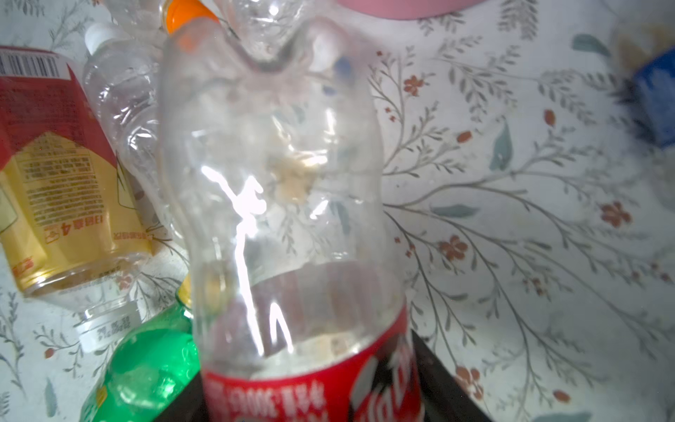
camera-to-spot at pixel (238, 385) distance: 2.5 in
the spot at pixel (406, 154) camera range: 6.3 in
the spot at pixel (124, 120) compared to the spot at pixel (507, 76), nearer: The spot at pixel (124, 120)
